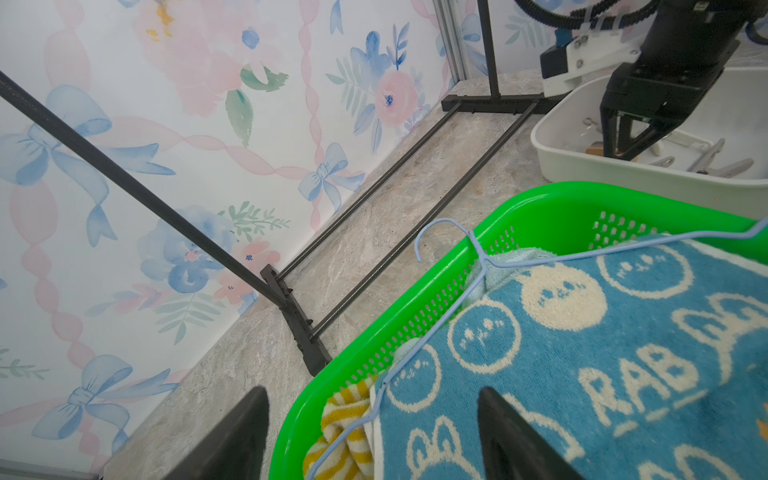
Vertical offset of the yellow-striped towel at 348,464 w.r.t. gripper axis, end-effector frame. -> 6 inches down
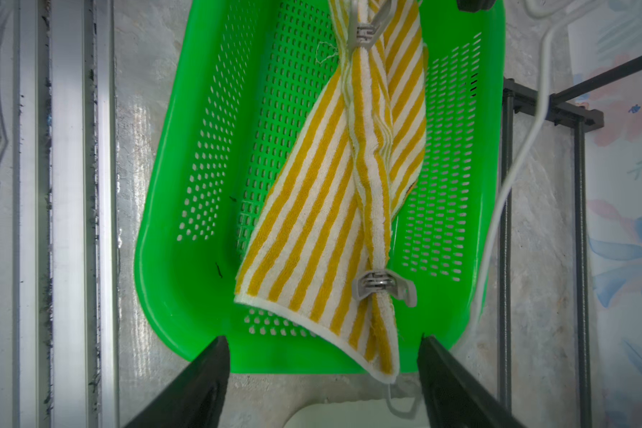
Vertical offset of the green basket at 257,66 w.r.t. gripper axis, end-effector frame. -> 4 inches up
